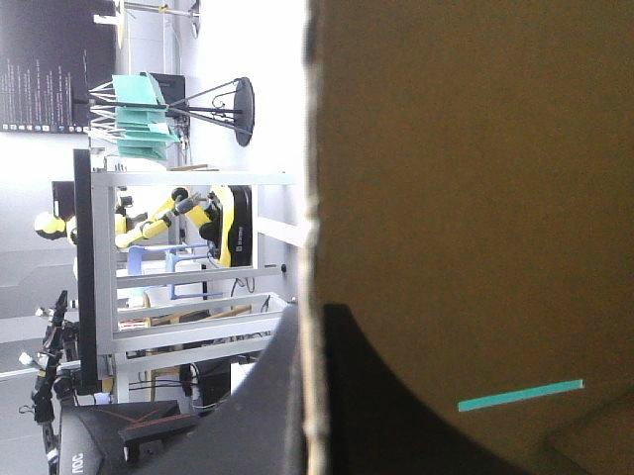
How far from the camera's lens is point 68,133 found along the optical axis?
4.388 m

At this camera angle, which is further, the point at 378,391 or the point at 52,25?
the point at 52,25

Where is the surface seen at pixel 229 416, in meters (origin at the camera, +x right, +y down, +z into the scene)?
(-0.012, 0.030, 0.072)

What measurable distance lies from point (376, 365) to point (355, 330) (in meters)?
0.014

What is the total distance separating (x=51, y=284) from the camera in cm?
434.2

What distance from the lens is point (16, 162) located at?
4.225 metres

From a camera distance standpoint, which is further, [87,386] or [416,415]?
[87,386]

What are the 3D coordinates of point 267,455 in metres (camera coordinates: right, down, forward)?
(-0.006, 0.030, 0.061)

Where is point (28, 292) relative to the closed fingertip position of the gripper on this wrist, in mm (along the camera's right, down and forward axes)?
(-2462, 656, 4159)

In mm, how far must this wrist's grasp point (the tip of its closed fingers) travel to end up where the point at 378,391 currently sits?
42

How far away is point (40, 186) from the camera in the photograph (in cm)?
429.7

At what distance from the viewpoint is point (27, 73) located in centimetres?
427.6

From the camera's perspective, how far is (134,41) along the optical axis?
4.737 meters

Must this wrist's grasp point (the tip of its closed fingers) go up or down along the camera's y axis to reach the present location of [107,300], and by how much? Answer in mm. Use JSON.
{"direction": "down", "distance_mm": 272}

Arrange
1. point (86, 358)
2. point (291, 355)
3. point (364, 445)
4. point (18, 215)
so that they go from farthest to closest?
1. point (18, 215)
2. point (86, 358)
3. point (291, 355)
4. point (364, 445)

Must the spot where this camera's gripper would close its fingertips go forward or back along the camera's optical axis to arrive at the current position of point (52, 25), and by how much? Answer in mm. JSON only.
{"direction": "forward", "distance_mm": 4208}

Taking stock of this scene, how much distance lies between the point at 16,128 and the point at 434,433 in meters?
4.932

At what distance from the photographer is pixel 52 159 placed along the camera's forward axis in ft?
14.206

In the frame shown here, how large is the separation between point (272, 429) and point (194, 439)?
0.034ft

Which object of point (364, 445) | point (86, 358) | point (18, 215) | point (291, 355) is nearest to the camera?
point (364, 445)

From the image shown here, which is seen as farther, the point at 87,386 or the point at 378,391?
the point at 87,386

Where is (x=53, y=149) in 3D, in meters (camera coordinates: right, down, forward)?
(-2.268, -0.556, 4.332)

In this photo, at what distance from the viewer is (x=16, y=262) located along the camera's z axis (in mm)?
4243

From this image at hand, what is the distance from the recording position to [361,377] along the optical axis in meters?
0.083

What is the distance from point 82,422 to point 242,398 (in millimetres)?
1866

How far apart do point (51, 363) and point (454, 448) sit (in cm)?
231.5

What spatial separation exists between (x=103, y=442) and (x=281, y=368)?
1.755 m
